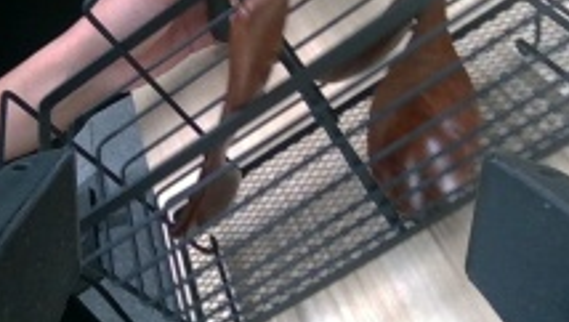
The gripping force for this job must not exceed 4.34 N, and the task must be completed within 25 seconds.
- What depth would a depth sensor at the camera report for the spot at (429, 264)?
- approx. 26 cm
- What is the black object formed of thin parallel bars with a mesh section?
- A wire basket or rack
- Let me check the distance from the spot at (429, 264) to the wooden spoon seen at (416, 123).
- approx. 7 cm
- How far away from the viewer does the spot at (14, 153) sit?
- approx. 36 cm
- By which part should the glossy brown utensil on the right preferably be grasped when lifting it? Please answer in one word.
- Handle
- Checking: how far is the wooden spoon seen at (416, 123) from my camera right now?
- approx. 23 cm
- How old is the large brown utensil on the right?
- The photo cannot show this.
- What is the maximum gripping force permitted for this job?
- The maximum permitted gripping force is 4.34 N.
